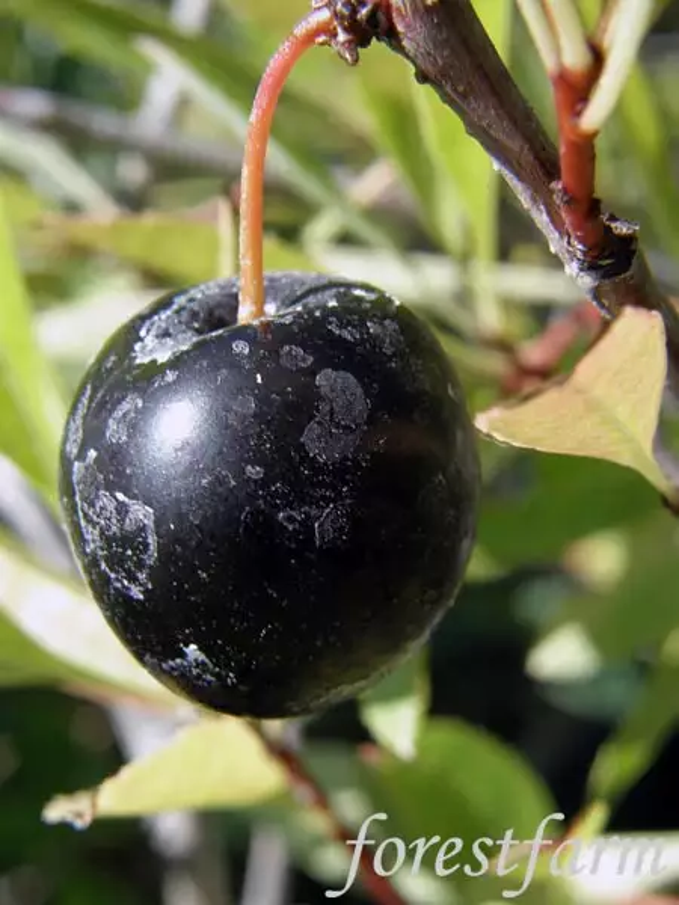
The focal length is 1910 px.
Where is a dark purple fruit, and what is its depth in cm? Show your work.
Position in the image: (272, 490)
Edge pixels: (248, 714), (293, 273)
Apparent size = sqrt((293 - 248)^2 + (714 - 273)^2) = 443 px
Actual size ≈ 1.7 cm
Distance from the camera = focal length * actual size / apparent size = 1910 * 1.7 / 443 = 7.3 cm
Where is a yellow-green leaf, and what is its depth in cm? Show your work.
Position in the image: (181, 777)
Edge pixels: (46, 813), (269, 756)
Apparent size = sqrt((269 - 46)^2 + (813 - 756)^2) = 230 px
Actual size ≈ 1.1 cm
Distance from the camera = focal length * actual size / apparent size = 1910 * 1.1 / 230 = 9.1 cm
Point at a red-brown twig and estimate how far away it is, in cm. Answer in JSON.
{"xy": [578, 160], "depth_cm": 6.8}
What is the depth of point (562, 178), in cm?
6.8
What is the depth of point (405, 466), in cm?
7.2
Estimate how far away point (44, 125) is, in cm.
13.0
